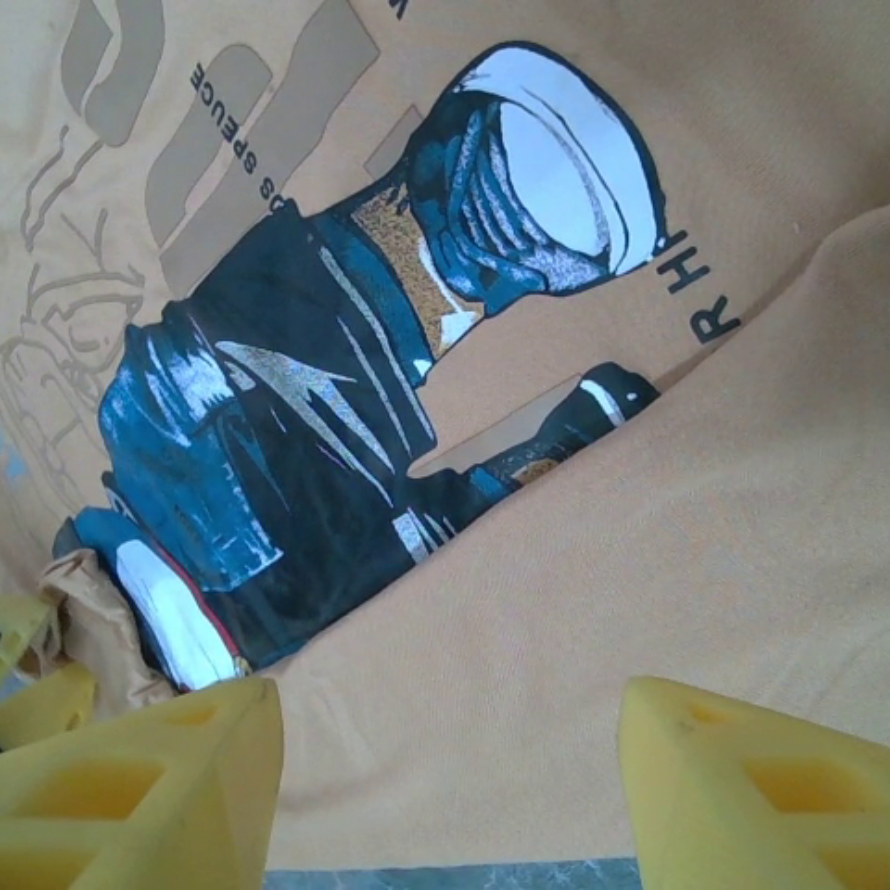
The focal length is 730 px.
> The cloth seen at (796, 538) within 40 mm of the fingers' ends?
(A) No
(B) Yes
(A)
